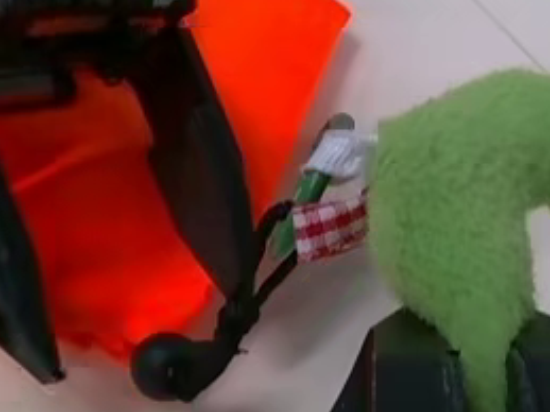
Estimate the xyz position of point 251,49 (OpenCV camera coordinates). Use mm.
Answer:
(-7, -54, 301)

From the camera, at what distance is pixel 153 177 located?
222 millimetres

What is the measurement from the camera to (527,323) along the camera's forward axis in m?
0.081

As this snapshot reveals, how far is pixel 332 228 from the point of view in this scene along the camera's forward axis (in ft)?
0.329

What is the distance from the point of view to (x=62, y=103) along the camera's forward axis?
0.212m

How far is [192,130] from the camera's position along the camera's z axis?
0.205 metres

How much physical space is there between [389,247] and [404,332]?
0.010 metres

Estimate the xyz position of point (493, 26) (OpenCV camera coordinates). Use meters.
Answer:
(0.103, -0.084, 0.389)

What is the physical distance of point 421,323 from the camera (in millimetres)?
81

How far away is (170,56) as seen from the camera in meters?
0.208

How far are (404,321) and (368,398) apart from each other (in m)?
0.013

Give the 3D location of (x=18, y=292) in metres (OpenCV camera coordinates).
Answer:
(-0.049, 0.017, 0.169)

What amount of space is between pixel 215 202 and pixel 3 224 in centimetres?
5.0

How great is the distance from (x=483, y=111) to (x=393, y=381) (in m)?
0.036

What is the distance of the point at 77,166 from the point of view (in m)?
0.222

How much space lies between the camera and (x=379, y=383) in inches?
2.80
